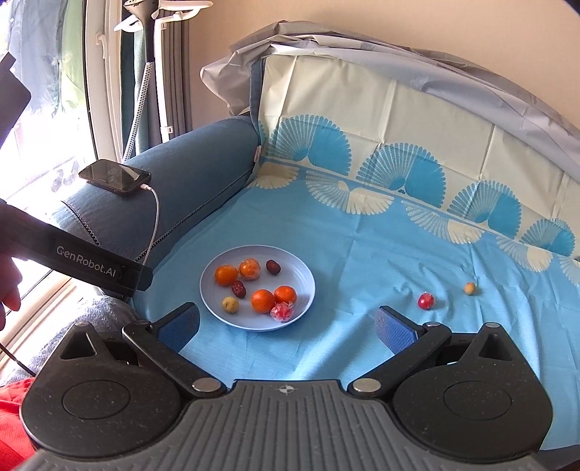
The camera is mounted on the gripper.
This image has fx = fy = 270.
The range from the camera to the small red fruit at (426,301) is 43 centimetres.
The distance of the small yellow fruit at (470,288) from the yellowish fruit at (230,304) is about 47 centimetres.
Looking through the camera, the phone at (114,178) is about 41 centimetres away.
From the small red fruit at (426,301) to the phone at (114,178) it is 61 centimetres.
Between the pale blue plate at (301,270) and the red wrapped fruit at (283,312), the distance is 11 centimetres.
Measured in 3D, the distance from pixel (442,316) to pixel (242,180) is 60 centimetres.
